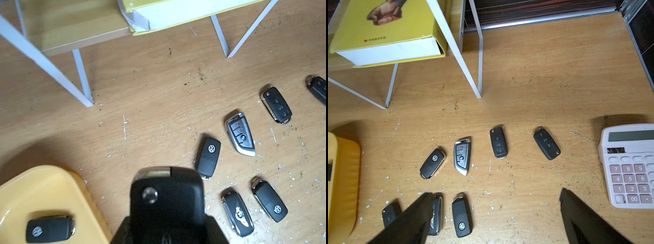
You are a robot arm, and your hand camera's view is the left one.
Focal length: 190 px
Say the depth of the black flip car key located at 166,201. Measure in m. approx. 0.075m
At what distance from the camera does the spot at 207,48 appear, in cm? approx. 37.2cm
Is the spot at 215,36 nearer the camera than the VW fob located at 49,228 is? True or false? false
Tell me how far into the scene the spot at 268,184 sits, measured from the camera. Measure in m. approx. 0.323m
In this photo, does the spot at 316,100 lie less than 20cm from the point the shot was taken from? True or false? false
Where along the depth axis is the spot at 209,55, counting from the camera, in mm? approx. 369mm
